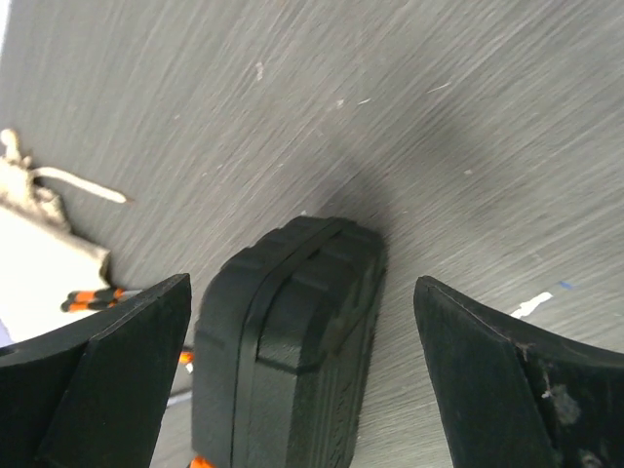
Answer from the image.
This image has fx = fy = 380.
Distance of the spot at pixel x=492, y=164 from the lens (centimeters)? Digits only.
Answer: 22.3
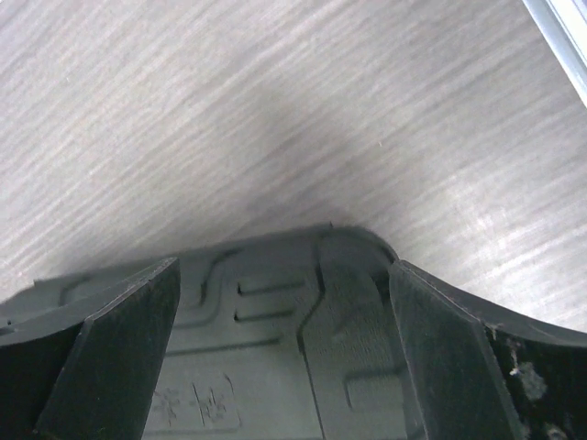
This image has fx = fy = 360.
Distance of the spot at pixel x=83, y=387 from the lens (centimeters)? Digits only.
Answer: 8.0
